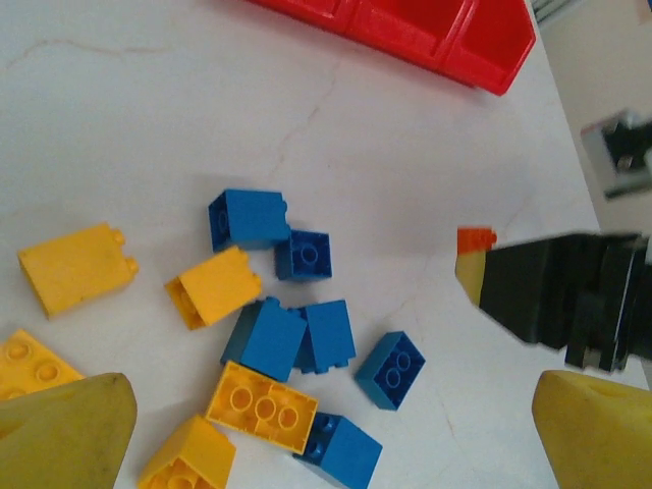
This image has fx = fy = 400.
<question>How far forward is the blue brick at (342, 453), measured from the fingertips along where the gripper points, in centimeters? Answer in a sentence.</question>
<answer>The approach depth from the fingertips to the blue brick at (342, 453) is about 9.1cm.</answer>
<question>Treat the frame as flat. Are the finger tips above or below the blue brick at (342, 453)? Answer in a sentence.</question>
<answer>The finger tips appear above the blue brick at (342, 453) in the frame.</answer>
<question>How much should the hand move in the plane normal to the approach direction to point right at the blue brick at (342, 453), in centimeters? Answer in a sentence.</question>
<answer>The sideways and vertical offset from the gripper's axis to the blue brick at (342, 453) is 0.7cm right and 14.4cm down.</answer>
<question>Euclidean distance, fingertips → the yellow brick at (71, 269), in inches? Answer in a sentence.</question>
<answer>Right now, the yellow brick at (71, 269) is 5.9in from the gripper tips.</answer>
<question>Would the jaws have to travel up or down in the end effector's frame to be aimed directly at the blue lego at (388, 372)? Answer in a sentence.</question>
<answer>In the gripper's frame, pointing straight at the blue lego at (388, 372) requires the gripper to move down.</answer>
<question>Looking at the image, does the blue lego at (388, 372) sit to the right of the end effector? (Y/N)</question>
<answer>Y</answer>
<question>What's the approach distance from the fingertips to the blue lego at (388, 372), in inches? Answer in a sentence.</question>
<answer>The approach depth from the fingertips to the blue lego at (388, 372) is about 5.8in.</answer>
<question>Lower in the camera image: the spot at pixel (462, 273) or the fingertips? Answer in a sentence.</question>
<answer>In the camera image, the fingertips appear lower than the spot at pixel (462, 273).</answer>
